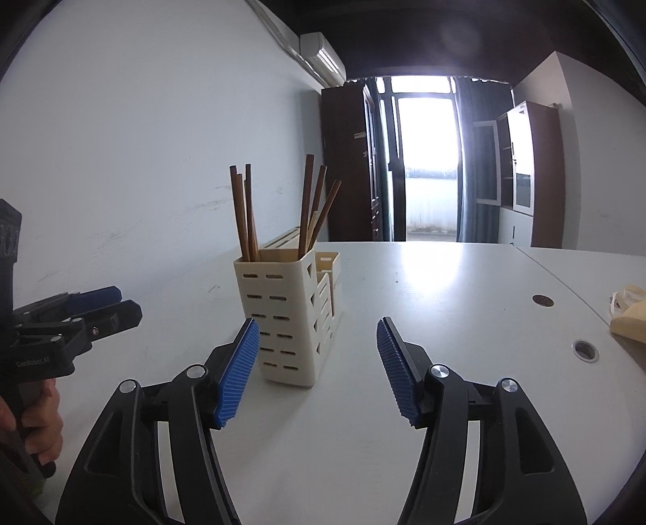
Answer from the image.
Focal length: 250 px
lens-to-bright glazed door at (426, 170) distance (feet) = 9.2
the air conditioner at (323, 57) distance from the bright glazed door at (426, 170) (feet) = 6.2
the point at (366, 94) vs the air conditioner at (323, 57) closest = air conditioner at (323, 57)
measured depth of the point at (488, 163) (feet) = 7.3
